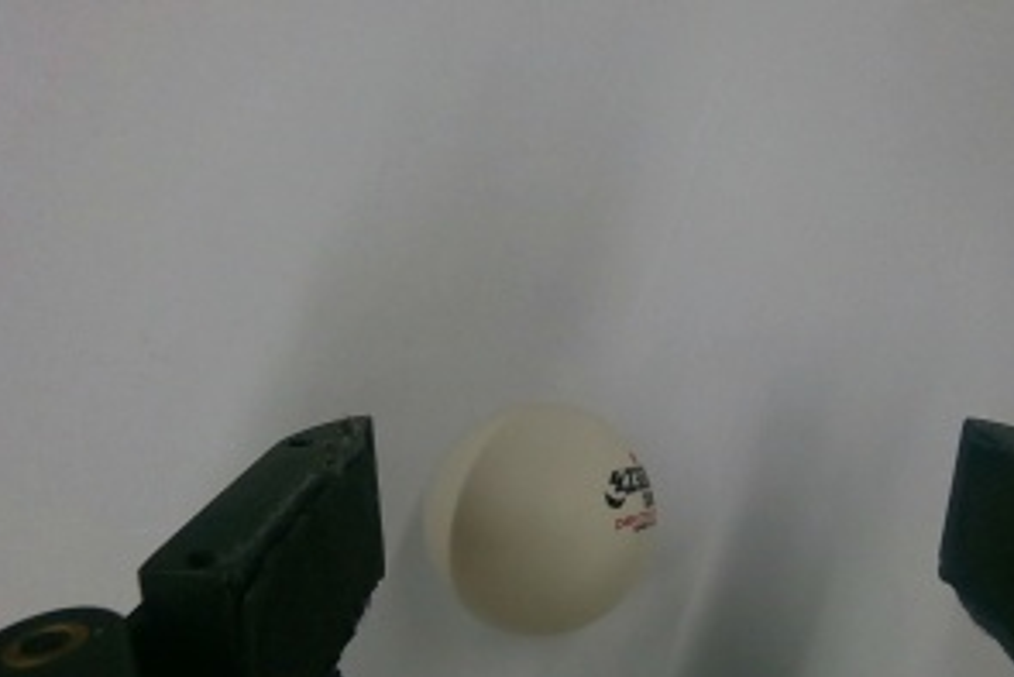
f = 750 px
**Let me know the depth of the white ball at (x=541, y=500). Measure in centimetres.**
about 11.9 centimetres

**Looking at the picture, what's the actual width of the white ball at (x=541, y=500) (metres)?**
about 0.038 metres

